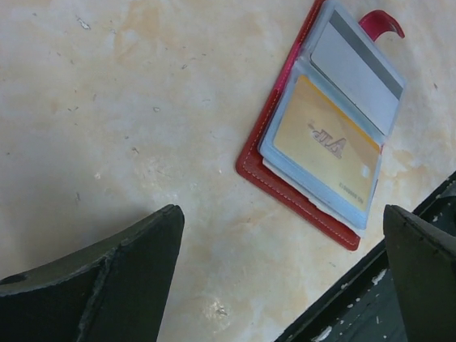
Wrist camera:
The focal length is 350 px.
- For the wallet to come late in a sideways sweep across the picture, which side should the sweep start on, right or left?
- Left
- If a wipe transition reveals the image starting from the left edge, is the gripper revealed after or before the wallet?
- Before
